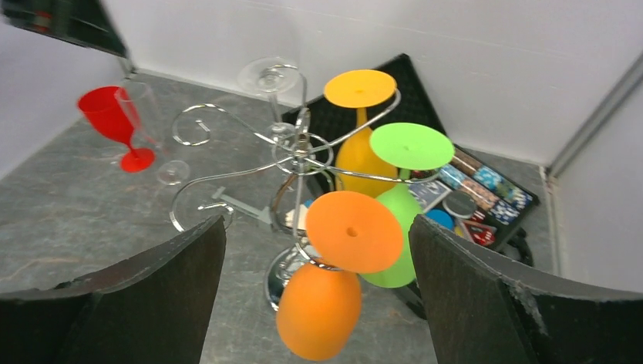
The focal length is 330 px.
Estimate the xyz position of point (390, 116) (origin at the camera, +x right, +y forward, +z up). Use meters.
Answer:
(0.141, 0.680, 0.133)

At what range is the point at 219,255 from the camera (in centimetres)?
13.9

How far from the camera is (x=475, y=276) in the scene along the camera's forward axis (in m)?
0.086

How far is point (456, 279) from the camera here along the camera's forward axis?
3.87 inches

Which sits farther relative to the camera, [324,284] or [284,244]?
[284,244]

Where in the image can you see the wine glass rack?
[301, 163]

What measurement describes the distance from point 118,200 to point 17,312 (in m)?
0.727

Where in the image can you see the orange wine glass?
(318,311)

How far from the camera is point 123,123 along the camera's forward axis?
2.089 feet

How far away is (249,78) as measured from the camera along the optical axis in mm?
358

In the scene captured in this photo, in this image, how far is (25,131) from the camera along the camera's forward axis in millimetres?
792

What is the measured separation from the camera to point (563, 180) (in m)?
0.730

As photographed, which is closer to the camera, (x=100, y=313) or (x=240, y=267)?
(x=100, y=313)

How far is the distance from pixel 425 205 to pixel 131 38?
906mm

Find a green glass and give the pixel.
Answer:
(412, 147)

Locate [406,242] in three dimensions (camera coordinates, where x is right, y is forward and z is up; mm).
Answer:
(83, 324, -59)

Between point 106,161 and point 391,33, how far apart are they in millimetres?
678

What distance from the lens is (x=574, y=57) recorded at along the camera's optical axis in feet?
1.965

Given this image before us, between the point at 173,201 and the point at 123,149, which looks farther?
the point at 123,149

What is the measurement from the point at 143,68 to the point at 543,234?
112.0cm
